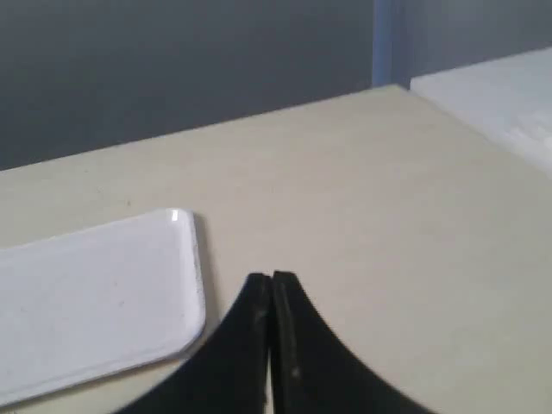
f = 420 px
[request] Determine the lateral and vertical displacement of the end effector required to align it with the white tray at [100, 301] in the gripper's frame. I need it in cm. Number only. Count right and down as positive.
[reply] -15.2, 15.4
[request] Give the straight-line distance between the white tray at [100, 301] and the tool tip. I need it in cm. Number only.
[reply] 31.0
